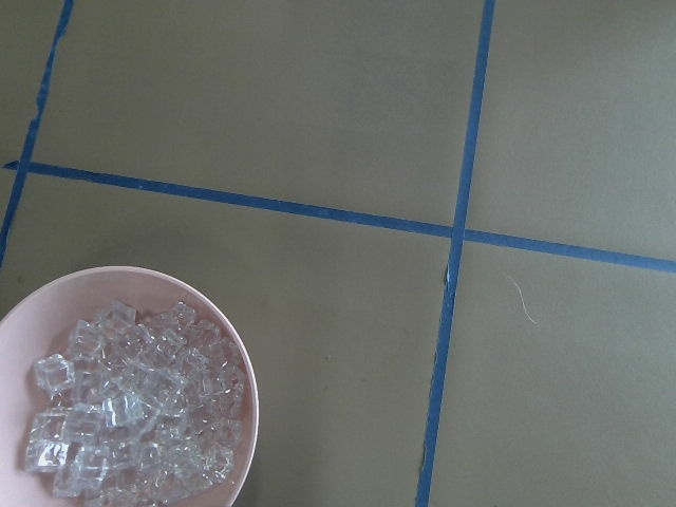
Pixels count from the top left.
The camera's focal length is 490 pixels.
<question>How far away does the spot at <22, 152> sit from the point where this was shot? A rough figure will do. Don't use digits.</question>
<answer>forty-five centimetres</answer>
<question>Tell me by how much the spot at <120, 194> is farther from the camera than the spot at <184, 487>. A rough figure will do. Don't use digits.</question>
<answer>eight centimetres</answer>
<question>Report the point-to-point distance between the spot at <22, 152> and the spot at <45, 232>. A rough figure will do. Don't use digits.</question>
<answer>eight centimetres</answer>
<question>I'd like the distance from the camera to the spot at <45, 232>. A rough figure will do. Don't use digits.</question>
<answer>forty-four centimetres</answer>
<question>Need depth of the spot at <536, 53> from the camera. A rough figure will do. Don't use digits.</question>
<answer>forty-six centimetres</answer>
